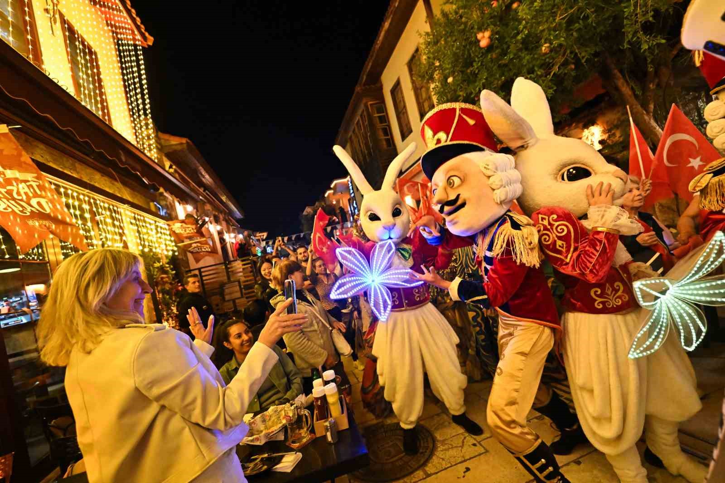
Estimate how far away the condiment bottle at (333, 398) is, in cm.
256.8
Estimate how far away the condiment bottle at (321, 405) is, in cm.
256.3
